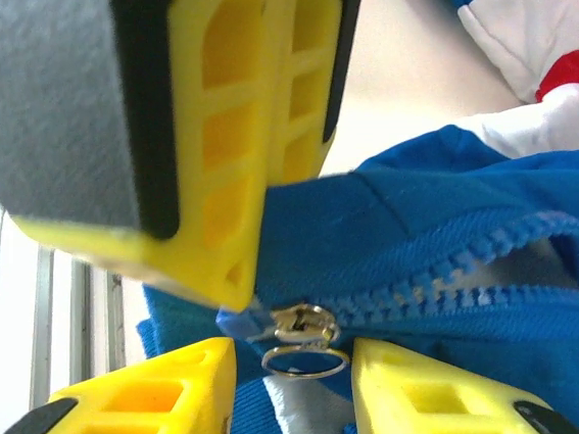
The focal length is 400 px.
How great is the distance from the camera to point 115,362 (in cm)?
19.8

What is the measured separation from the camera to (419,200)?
0.076 m

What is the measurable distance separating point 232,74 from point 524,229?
59 mm

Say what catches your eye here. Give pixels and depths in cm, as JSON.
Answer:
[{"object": "silver slider", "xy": [298, 326], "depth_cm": 8.2}]

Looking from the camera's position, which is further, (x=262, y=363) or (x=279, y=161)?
(x=262, y=363)

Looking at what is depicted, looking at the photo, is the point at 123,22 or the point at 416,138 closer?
the point at 123,22

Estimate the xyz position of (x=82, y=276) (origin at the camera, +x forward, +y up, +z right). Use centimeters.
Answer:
(21.5, -3.2, -11.2)

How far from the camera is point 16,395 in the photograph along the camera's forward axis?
0.192 meters

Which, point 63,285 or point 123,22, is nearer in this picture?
point 123,22

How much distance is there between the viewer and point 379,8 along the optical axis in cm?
29.1

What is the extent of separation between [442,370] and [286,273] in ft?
0.111

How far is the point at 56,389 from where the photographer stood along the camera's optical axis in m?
0.193

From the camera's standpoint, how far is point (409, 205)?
0.075 m

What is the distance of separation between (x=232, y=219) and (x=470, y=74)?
0.259 meters

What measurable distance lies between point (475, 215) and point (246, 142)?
0.045 meters

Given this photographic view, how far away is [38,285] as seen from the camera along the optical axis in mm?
213

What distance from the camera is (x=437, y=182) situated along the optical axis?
0.079 meters

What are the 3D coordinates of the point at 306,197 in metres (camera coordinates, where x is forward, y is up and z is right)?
(0.073, 0.004, 0.003)
